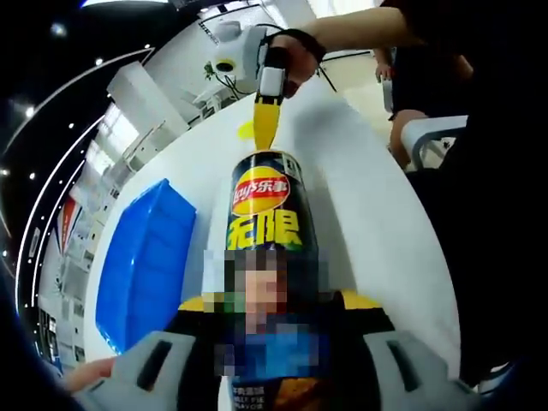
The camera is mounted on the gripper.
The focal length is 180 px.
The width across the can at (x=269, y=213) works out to 5.6 centimeters.
